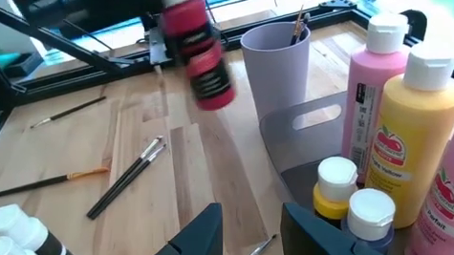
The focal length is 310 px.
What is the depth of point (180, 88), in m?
0.56
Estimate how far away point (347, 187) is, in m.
0.21
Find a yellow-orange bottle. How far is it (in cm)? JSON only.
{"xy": [423, 95], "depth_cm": 20.1}
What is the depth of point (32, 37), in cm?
55.0
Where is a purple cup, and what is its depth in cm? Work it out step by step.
Position in the image: (274, 59)
Opposite edges: (247, 75), (308, 61)
Span in pixels = √((308 - 247)² + (75 - 61)²) = 63 px
Actual span ≈ 7.3 cm
Depth = focal length · actual span / span in pixels = 310 · 7.3 / 63 = 35.9 cm
